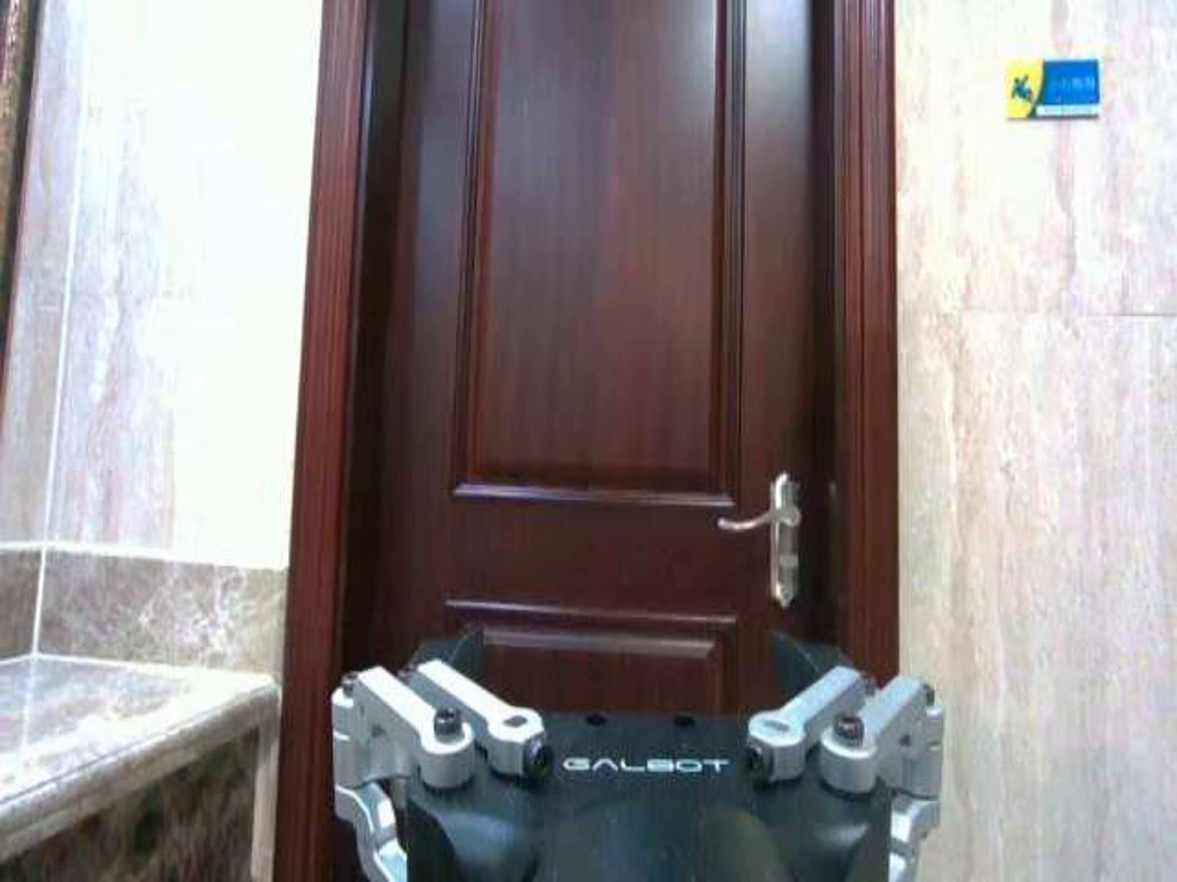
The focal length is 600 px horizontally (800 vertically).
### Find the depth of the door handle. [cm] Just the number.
87.7

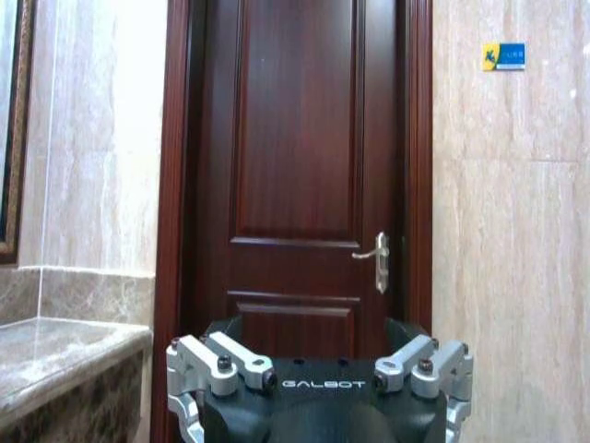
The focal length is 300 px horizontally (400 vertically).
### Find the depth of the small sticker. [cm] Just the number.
91.7

